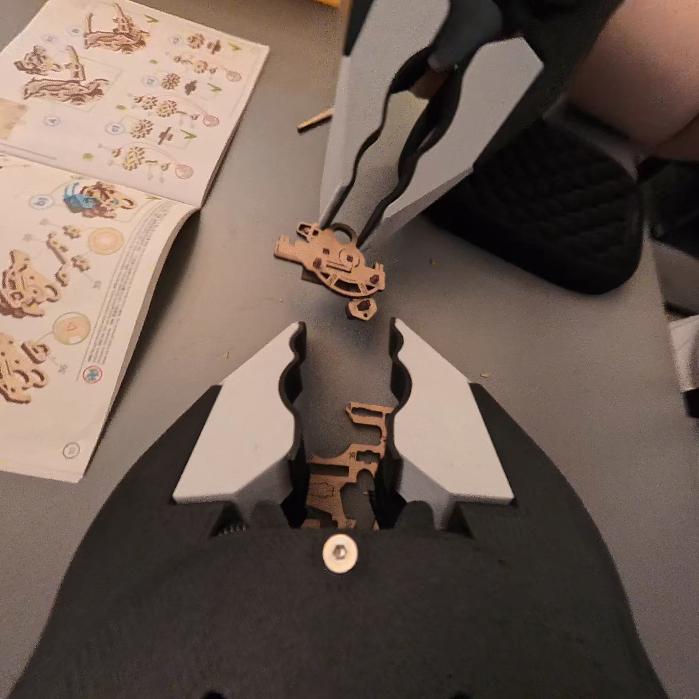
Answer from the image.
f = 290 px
the booklet at column 94, row 189 depth value = 155 mm.
extra depth of point column 556, row 224 over point column 38, row 238 = 57 mm.
point column 694, row 338 distance to camera = 261 mm.
estimated 3D distance, point column 109, row 477 to the booklet at column 94, row 189 = 146 mm.
point column 430, row 324 z-depth = 179 mm.
point column 667, row 358 z distance from camera = 204 mm.
estimated depth of point column 538, row 216 = 194 mm.
